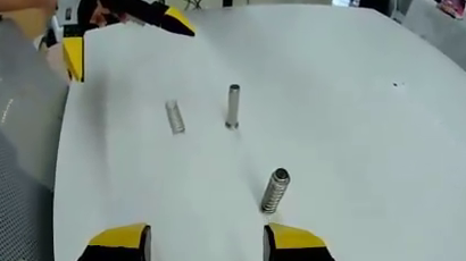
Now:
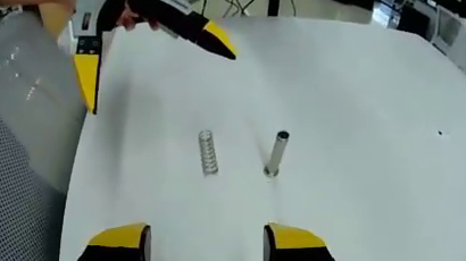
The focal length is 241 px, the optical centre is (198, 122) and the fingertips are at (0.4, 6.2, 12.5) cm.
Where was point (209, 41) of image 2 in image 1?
[171, 23]
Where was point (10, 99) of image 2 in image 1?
out of view
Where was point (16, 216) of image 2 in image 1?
[9, 207]
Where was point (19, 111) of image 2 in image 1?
[6, 112]
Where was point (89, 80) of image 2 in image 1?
[76, 56]
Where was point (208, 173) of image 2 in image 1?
[176, 132]
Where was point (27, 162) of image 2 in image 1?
[15, 160]
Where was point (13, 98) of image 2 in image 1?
out of view
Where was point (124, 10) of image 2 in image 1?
[96, 7]
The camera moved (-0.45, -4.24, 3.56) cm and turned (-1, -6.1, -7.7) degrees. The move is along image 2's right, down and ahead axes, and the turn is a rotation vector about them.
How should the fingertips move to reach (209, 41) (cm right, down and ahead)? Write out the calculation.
Same point in image 1: (171, 23)
Lens distortion: too large to triangulate
Depth ≈ 23.6 cm
Right of the camera ≈ 1.1 cm
Down from the camera ≈ -8.3 cm
Offset = (right, down, depth) - fingertips = (1.1, -8.3, 23.6) - (0.4, 6.2, 12.5) = (0.7, -14.5, 11.1) cm
Would closing now pinch that exact spot? no
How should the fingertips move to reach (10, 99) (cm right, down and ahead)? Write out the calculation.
Same point in image 1: out of view, so can't triangulate
Depth ≈ 21.7 cm
Right of the camera ≈ -21.9 cm
Down from the camera ≈ -2.7 cm
Offset = (right, down, depth) - fingertips = (-21.9, -2.7, 21.7) - (0.4, 6.2, 12.5) = (-22.3, -8.9, 9.2) cm
Would closing now pinch that exact spot? no
